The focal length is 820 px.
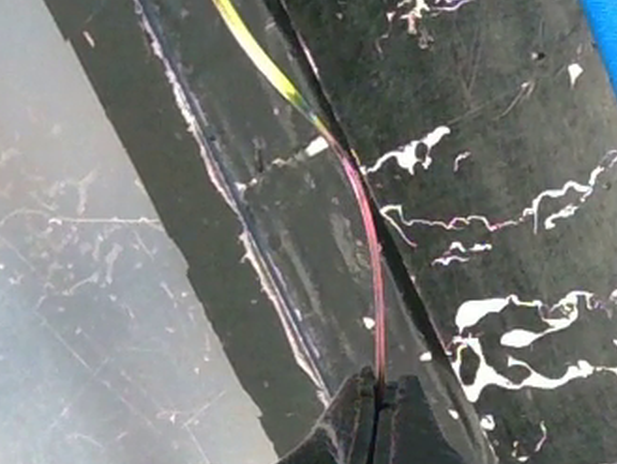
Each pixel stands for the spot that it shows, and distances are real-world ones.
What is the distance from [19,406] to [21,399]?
0.035 ft

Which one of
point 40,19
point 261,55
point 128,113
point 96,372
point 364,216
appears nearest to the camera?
point 364,216

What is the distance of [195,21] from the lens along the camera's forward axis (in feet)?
1.18

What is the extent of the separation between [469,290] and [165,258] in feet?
0.58

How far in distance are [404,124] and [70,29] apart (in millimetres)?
193

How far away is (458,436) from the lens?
33.3cm

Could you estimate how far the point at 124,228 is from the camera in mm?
437

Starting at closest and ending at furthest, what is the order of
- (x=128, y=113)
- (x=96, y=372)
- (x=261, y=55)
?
(x=261, y=55) → (x=128, y=113) → (x=96, y=372)

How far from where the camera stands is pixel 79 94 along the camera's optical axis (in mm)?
427

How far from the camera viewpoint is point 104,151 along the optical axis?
1.402 ft

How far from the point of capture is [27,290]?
525 millimetres

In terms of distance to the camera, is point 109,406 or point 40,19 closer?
point 40,19

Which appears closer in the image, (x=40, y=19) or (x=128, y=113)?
(x=128, y=113)

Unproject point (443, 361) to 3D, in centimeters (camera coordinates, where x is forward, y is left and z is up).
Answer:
(32.3, -5.5, -5.2)

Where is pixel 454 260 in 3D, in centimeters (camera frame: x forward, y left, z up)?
(30.4, -5.6, -1.1)

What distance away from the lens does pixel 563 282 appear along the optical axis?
27.6 centimetres

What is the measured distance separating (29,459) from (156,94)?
341 millimetres

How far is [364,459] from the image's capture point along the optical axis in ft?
0.32

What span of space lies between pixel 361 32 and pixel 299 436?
0.20m

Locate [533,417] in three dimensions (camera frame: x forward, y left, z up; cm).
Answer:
(30.1, -8.7, -7.1)

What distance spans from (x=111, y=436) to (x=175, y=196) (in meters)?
0.19

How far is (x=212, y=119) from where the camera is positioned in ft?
1.22

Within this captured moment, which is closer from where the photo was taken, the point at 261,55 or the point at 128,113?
the point at 261,55
